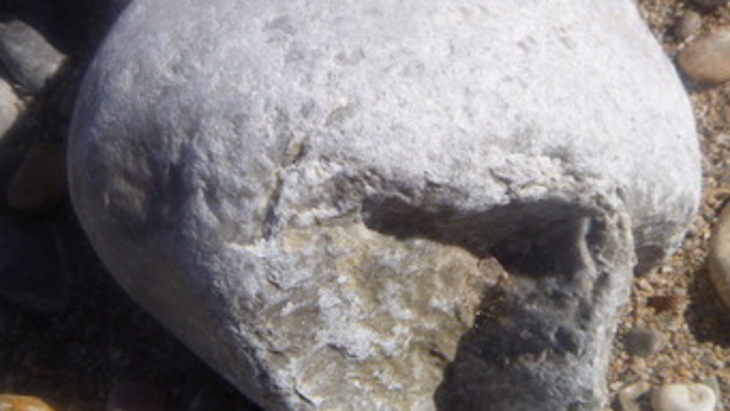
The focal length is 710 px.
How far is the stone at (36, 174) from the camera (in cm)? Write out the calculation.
Edges: (37, 143), (37, 214)
True size ≈ 4.1 cm
Size in the image = 214 - 143 = 71 px
Distance from the camera = focal length · true size / size in the image = 710 · 4.1 / 71 = 41.0 cm
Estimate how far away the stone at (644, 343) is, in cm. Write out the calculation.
Edges: (622, 341), (666, 341)
True size ≈ 2.3 cm
Size in the image = 666 - 622 = 44 px
Distance from the camera = focal length · true size / size in the image = 710 · 2.3 / 44 = 37.1 cm
